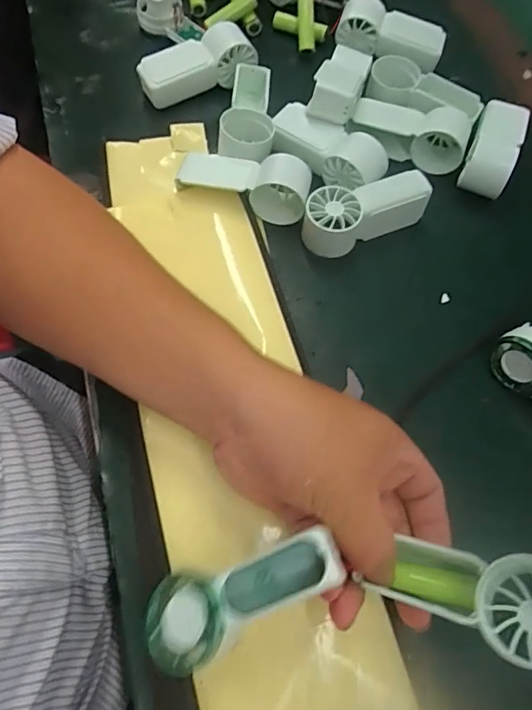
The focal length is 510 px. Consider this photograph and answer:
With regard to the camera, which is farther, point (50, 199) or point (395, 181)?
point (395, 181)

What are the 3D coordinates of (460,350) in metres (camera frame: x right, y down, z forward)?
(0.130, -0.003, 0.340)

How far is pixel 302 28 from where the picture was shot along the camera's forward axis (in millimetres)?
452

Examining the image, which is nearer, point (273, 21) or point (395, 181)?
point (395, 181)

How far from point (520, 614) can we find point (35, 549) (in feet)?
0.77

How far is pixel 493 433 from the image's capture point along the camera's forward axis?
0.33 meters

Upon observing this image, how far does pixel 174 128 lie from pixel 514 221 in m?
0.27

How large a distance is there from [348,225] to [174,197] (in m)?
0.13

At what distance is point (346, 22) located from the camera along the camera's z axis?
1.383 feet

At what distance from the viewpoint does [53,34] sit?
0.45m

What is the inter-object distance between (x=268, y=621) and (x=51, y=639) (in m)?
0.11

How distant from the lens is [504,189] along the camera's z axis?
37.8 cm

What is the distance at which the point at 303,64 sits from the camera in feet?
1.47

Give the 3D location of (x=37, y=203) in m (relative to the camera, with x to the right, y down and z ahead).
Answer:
(-0.126, -0.083, 0.282)

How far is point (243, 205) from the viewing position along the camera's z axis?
35.4 centimetres

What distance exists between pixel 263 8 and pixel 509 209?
0.914 ft

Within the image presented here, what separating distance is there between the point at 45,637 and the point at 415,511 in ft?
0.66

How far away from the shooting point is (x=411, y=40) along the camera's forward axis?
432 mm

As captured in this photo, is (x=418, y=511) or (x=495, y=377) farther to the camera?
(x=495, y=377)

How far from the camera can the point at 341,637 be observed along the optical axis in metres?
0.27

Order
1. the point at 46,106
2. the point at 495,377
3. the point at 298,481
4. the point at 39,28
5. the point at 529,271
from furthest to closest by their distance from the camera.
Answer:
the point at 39,28, the point at 46,106, the point at 529,271, the point at 495,377, the point at 298,481

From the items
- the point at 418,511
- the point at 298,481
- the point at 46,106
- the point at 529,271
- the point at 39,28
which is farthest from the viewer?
the point at 39,28

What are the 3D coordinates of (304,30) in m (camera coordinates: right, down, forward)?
(0.035, -0.296, 0.453)
